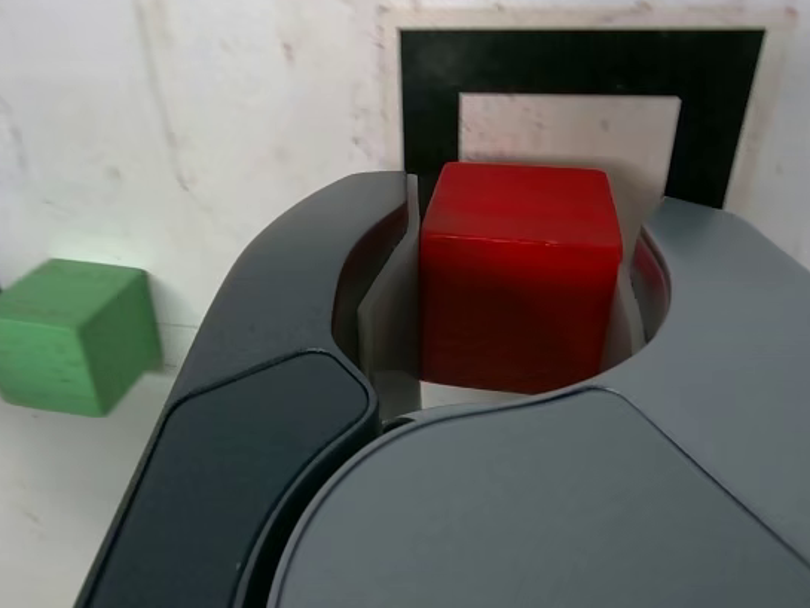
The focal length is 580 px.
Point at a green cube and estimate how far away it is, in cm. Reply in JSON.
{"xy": [67, 339], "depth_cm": 18.7}
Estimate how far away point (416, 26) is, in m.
0.16
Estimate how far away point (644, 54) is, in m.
0.15
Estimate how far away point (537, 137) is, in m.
0.17
